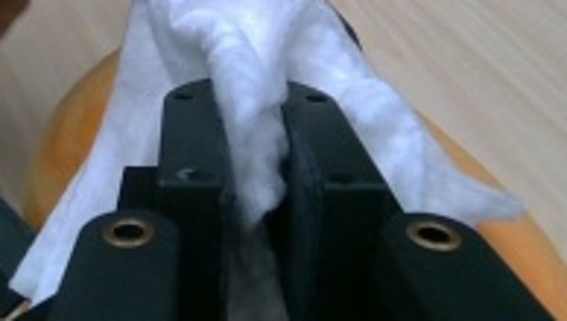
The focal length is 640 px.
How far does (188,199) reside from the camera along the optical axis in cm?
7.3

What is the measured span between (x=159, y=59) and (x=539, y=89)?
0.708ft

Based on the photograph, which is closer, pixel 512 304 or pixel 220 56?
pixel 512 304

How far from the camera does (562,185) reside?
26.3 cm

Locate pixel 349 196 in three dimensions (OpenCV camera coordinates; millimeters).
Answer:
(7, 4, 74)

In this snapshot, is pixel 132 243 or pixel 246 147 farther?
pixel 246 147

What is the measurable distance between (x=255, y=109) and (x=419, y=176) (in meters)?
0.030

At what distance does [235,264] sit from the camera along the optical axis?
0.305 ft

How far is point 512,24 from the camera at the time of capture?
0.310 metres

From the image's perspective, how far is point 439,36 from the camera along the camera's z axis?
0.300m

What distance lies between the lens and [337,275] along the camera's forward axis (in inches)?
3.07

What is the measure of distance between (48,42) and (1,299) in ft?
0.580

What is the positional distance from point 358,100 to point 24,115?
0.178 metres

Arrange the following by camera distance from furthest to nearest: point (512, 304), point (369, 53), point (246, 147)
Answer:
point (369, 53) > point (246, 147) > point (512, 304)

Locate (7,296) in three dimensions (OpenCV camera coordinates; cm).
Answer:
(-5.2, 2.6, 11.8)

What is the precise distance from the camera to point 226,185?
76 mm

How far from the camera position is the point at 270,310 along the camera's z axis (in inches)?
3.72

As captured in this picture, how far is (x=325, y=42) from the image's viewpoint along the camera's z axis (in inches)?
4.81

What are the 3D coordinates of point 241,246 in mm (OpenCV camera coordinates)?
(-6, 12, 92)

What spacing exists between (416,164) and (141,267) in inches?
2.25

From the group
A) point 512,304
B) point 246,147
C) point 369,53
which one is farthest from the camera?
point 369,53

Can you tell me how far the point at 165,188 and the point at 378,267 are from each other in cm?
2.4
